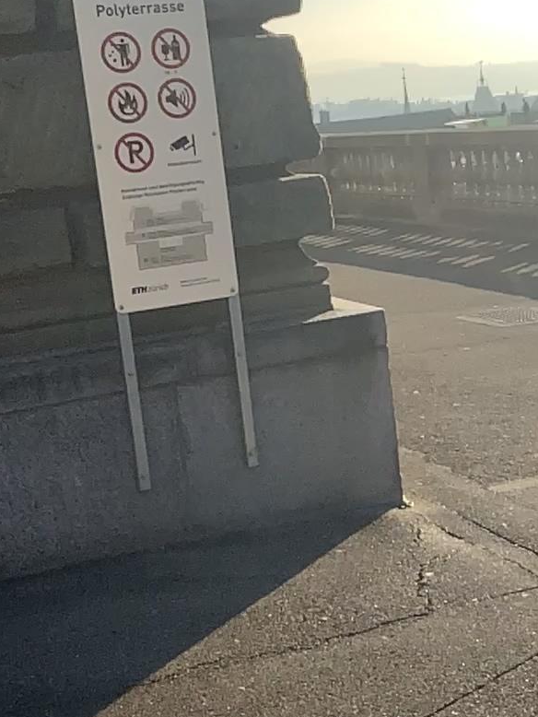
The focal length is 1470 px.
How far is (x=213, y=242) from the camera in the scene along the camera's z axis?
4.90 metres

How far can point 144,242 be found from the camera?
489 centimetres

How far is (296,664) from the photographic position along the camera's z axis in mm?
3962

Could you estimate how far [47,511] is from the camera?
194 inches

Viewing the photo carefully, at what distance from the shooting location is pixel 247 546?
4.97m

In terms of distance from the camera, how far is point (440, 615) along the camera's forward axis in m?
4.22

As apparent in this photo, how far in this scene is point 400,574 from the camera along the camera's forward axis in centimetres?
459

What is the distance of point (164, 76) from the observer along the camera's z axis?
15.8 ft
